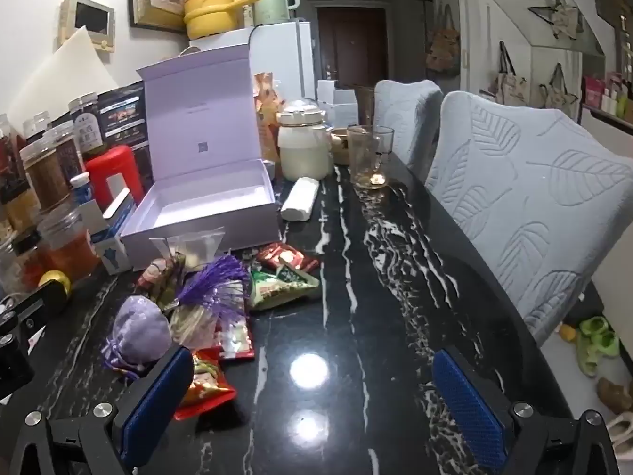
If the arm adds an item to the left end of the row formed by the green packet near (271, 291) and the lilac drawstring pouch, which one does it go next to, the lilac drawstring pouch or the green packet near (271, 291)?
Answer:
the lilac drawstring pouch
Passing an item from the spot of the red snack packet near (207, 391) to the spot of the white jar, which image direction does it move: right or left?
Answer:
right
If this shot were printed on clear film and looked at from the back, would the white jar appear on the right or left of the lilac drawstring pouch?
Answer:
left
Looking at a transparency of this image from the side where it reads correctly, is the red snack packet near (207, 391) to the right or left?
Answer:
left
